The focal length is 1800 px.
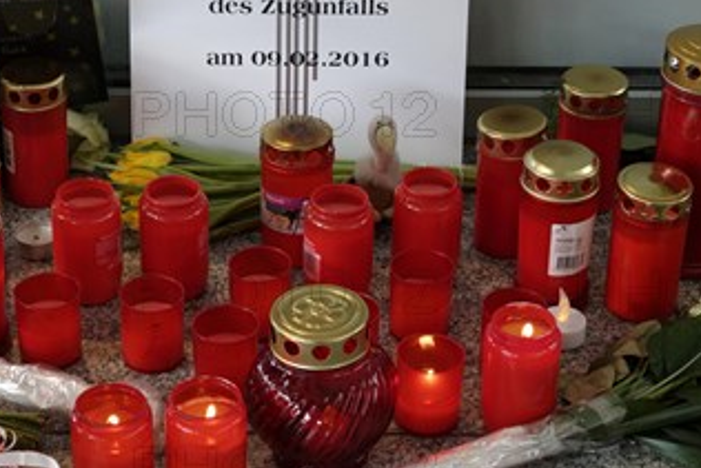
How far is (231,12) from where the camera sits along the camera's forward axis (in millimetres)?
1564

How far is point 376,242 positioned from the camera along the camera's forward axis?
1.56 meters

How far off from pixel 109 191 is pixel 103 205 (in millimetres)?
22

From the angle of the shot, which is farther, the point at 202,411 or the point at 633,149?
the point at 633,149

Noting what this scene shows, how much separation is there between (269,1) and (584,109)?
0.95 feet

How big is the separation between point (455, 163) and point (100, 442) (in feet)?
1.72

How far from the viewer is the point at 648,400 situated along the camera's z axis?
133 cm

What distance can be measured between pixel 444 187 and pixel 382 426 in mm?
284

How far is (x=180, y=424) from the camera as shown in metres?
1.22

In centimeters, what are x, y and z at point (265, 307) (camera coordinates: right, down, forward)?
(-7, 6, 142)

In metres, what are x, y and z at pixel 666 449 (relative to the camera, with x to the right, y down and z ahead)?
(0.23, 0.16, 1.32)

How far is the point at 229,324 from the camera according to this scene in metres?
1.36

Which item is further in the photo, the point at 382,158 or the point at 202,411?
the point at 382,158

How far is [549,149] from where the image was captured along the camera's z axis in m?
1.42

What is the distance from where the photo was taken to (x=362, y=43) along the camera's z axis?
61.9 inches

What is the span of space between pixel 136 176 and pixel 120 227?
0.11 m

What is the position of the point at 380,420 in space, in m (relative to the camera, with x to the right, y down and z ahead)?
(0.02, 0.13, 1.27)

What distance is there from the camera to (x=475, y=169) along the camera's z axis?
1.61 meters

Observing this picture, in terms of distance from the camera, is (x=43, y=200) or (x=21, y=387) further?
(x=43, y=200)

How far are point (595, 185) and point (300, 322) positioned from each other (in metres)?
0.32

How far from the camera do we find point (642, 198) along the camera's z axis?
141 cm
